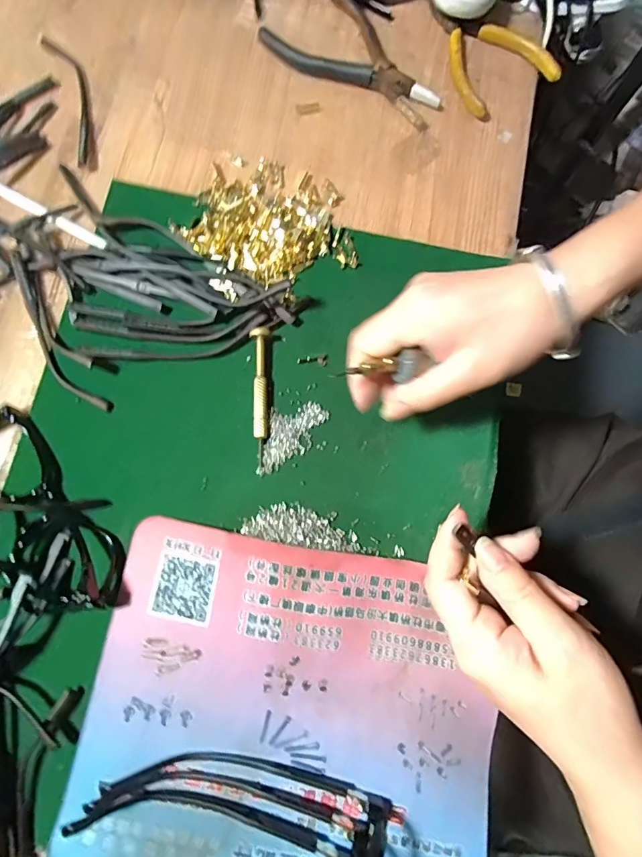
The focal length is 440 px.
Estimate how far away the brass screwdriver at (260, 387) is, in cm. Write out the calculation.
Edges: (260, 327), (260, 464)
True span across the view ≈ 9.2 cm
Span in the image = 464 − 327 = 137 px
Distance = focal length × true span / span in the image = 440 × 9.2 / 137 = 29.5 cm
